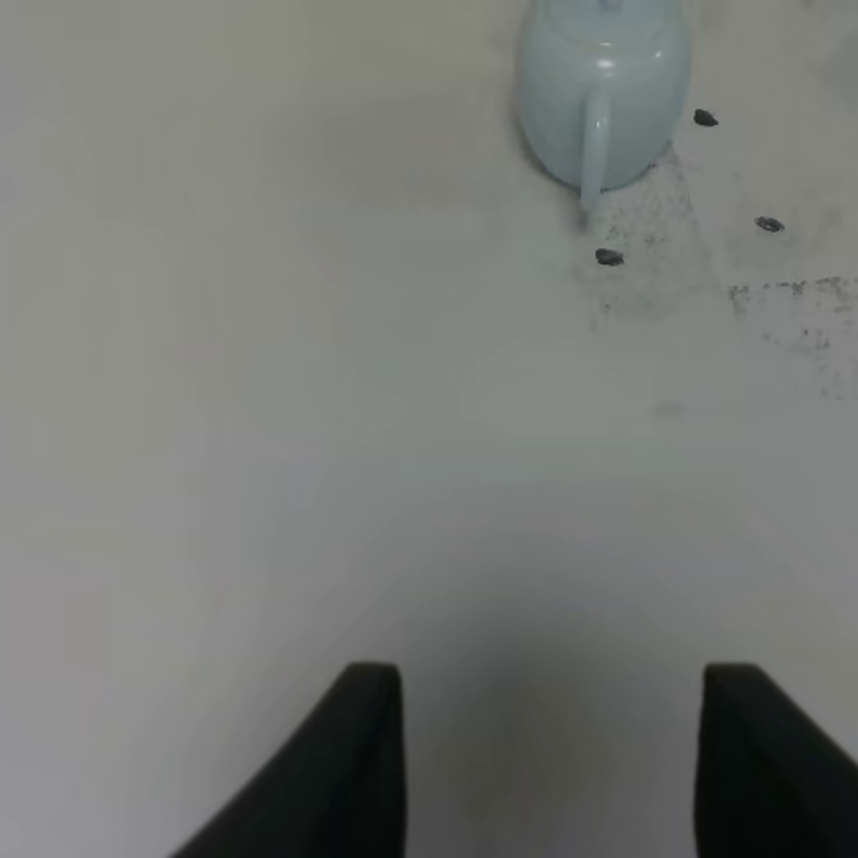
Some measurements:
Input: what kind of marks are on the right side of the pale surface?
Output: dark specks and scuffs
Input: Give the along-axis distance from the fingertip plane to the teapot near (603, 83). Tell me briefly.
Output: Approx. 0.317 meters.
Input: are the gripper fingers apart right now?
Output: yes, there's an open gap between them.
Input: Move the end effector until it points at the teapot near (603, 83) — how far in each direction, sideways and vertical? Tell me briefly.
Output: 0.026 meters right and 0.038 meters up, then it's aligned.
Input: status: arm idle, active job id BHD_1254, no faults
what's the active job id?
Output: BHD_1254
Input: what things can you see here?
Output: a pale teapot, a worn tabletop, two dark gripper fingers
